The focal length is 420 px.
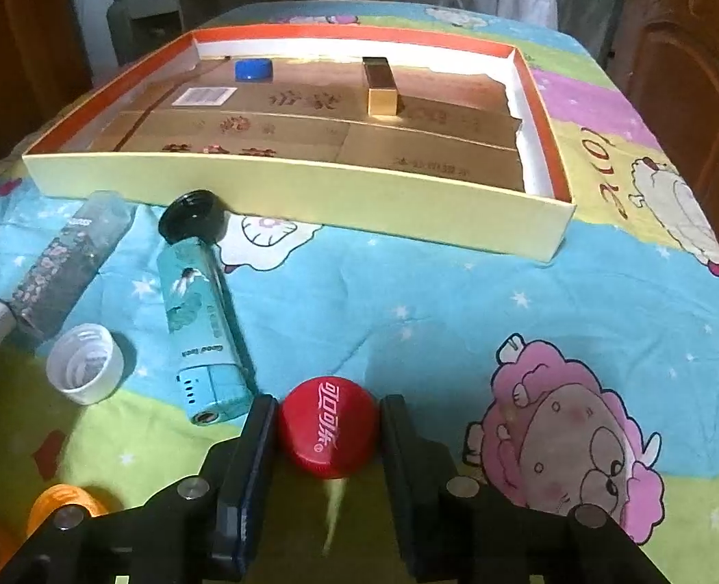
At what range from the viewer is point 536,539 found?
0.067m

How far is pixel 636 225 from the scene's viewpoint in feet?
0.655

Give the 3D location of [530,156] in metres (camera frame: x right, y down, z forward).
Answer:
(0.100, -0.078, 0.223)

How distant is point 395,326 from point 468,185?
0.061 meters

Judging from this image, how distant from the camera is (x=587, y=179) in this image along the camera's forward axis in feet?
0.735

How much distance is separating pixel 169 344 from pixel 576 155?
259 mm

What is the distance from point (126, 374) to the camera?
0.137 metres

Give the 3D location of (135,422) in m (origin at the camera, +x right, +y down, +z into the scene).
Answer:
(-0.076, 0.044, 0.125)

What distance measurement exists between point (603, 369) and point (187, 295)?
161 millimetres

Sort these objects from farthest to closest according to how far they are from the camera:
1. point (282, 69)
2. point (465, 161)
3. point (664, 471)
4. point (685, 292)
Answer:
point (282, 69), point (465, 161), point (685, 292), point (664, 471)

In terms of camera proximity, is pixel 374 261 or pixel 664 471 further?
pixel 374 261

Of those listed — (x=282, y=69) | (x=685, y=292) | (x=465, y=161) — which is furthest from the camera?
(x=282, y=69)

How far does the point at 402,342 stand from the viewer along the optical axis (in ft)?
0.489

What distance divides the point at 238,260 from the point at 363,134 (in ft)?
0.368

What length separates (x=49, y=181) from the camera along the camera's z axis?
0.197 metres

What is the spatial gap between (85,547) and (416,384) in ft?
0.359

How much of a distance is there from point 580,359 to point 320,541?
0.113m

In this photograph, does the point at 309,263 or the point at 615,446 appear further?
the point at 309,263

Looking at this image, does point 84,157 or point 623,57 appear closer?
point 84,157

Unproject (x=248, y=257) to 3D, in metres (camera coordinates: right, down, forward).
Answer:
(-0.046, -0.015, 0.174)

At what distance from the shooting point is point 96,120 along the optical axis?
24.3 centimetres

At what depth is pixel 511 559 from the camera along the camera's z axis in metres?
0.057

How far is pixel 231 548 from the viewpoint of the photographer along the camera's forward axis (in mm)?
65
